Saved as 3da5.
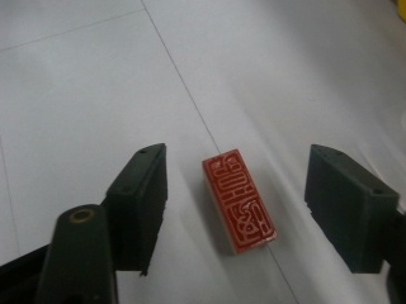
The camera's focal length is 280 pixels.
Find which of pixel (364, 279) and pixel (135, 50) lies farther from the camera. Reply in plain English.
Pixel (135, 50), I'd say.
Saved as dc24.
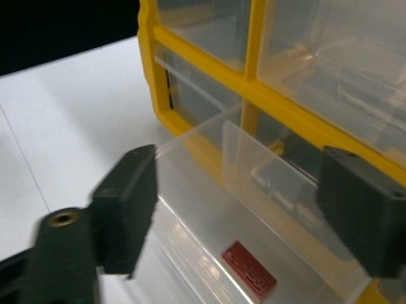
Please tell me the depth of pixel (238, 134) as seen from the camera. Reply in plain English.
Looks like 179 millimeters.
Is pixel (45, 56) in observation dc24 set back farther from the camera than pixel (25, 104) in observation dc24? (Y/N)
Y.
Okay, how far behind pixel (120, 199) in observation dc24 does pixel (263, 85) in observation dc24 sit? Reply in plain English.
Estimated 105 millimeters.
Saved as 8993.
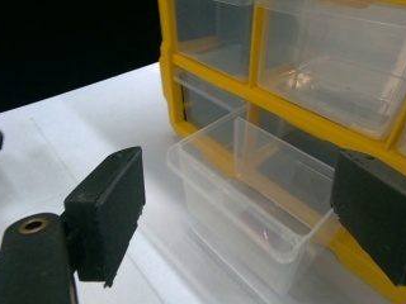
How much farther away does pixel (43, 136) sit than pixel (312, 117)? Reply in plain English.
It's 199 millimeters deeper.
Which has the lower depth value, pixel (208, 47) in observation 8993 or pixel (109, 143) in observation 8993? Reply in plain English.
Pixel (208, 47) in observation 8993 is in front.
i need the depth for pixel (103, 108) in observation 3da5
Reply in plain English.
About 141 millimeters from the camera.
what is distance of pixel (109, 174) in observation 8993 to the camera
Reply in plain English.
Somewhere near 80 millimeters.
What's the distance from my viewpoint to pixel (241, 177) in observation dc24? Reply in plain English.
Around 208 millimeters.
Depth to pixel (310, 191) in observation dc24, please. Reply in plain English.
The camera is 154 millimeters from pixel (310, 191) in observation dc24.
